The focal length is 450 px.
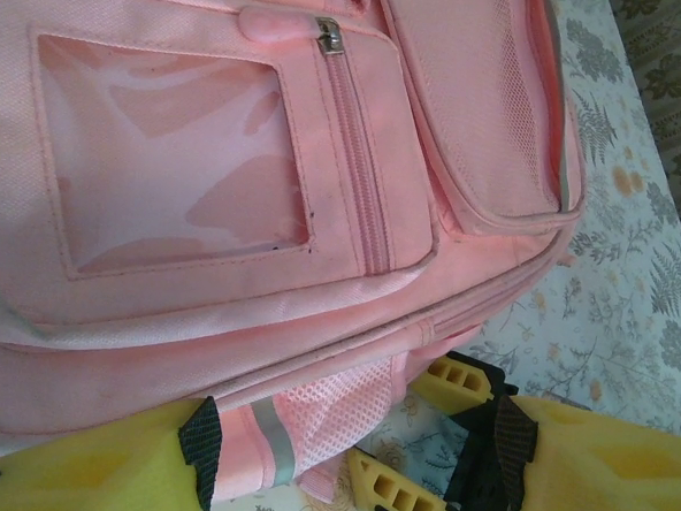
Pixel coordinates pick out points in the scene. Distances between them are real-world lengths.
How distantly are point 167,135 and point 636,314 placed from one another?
52.8 centimetres

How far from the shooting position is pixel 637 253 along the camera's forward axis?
0.52 metres

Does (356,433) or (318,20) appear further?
(356,433)

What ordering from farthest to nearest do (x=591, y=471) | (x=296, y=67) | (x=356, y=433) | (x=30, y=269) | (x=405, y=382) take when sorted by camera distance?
1. (x=405, y=382)
2. (x=356, y=433)
3. (x=296, y=67)
4. (x=30, y=269)
5. (x=591, y=471)

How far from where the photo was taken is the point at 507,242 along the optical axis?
0.823 ft

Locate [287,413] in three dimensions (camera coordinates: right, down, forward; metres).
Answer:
(-0.022, 0.066, 0.187)

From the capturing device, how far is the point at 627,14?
2.317 ft

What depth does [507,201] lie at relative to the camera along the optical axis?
216mm

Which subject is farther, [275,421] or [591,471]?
[275,421]

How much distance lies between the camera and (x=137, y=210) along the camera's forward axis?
134 millimetres

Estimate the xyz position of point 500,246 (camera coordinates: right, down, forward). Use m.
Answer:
(0.089, -0.005, 0.246)

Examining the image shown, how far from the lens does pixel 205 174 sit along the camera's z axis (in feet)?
0.49

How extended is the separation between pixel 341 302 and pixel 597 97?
1.856ft

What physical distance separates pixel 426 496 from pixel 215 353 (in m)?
0.16

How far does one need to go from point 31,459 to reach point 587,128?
60.5 cm

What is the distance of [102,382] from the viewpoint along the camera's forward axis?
0.412 feet

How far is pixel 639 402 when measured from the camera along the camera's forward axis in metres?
0.45
